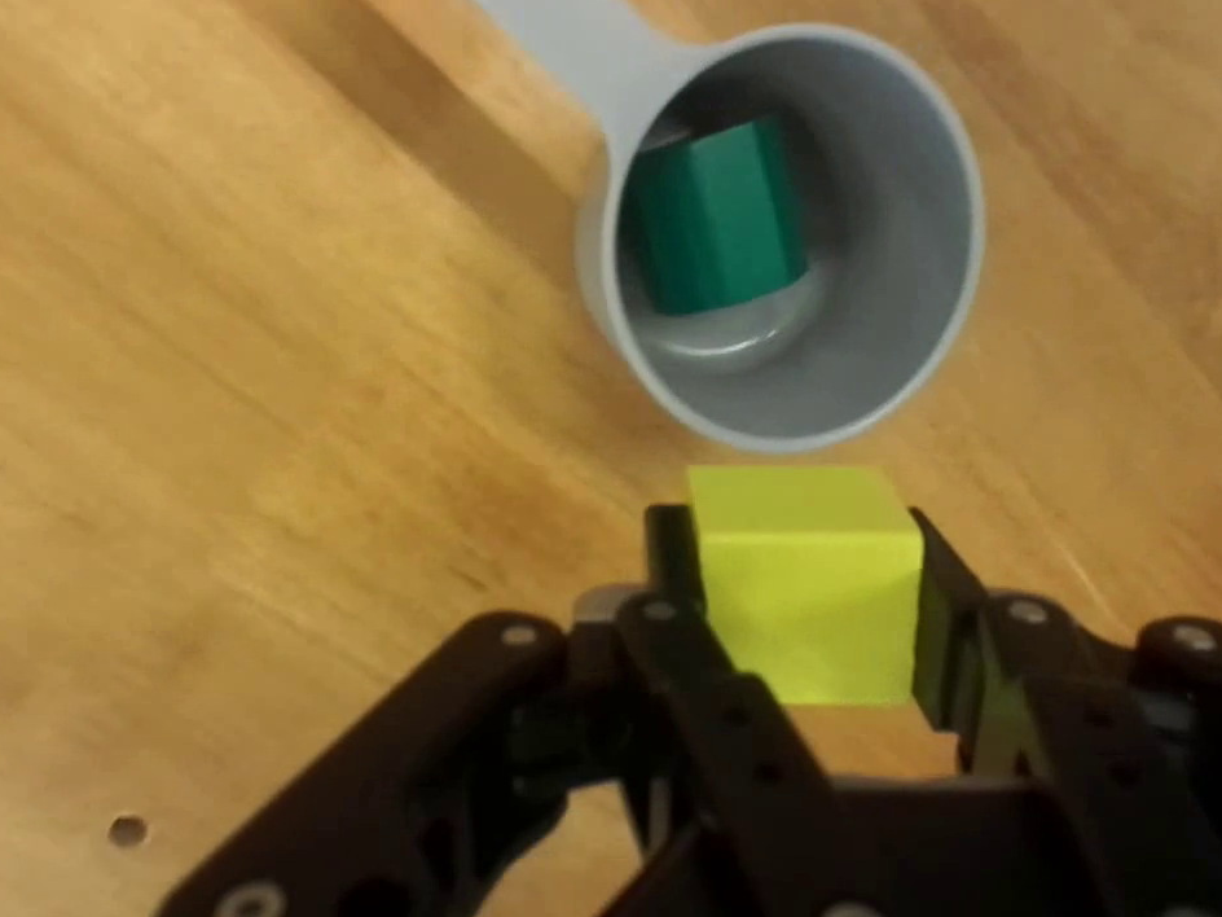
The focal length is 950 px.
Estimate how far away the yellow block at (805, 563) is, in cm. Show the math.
Real span ≈ 4.0 cm
Edge pixels: (805, 468), (805, 705)
Span in the image = 705 − 468 = 237 px
Distance = focal length × real span ÷ span in the image = 950 × 4.0 ÷ 237 = 16.0 cm
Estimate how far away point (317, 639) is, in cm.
25.4
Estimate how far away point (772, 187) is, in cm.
21.5
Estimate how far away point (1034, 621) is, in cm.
12.4
